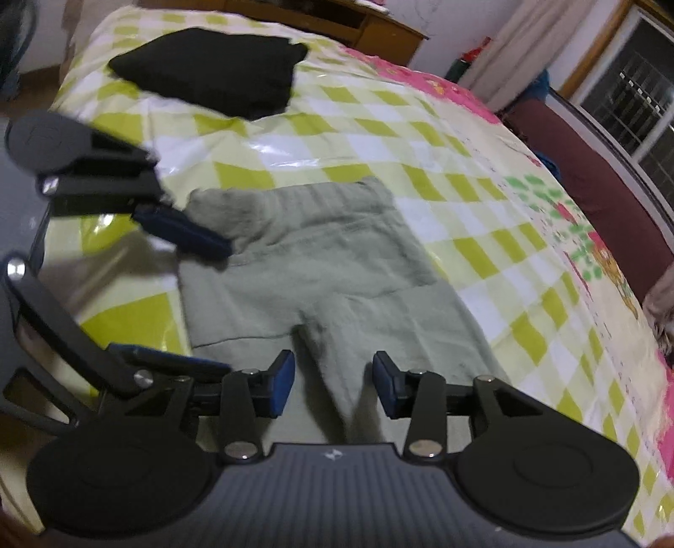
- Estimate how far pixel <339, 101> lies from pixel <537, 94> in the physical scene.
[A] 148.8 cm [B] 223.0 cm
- B
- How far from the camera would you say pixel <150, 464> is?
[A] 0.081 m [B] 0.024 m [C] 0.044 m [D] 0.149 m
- C
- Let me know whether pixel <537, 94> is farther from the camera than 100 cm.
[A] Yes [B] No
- A
